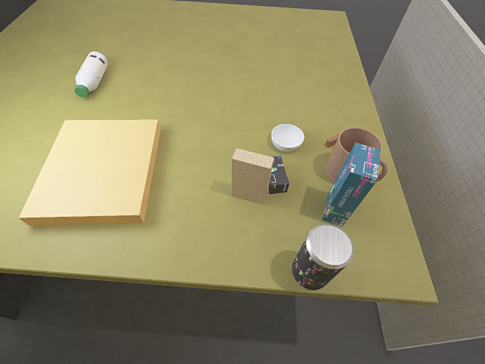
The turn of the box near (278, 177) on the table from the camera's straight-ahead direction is 12°.
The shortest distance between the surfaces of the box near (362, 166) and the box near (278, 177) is 8.1 cm.
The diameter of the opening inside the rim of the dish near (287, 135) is 7.2 cm.
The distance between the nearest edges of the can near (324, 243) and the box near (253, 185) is 11.9 cm.
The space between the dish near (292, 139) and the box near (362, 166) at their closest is 12.3 cm.
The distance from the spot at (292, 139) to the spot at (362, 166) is 26.2 cm.
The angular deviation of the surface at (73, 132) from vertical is 90°.
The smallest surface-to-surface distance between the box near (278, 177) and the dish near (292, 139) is 3.3 cm.
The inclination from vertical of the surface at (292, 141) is 90°.
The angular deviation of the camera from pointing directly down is 35°.
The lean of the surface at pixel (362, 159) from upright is 90°.
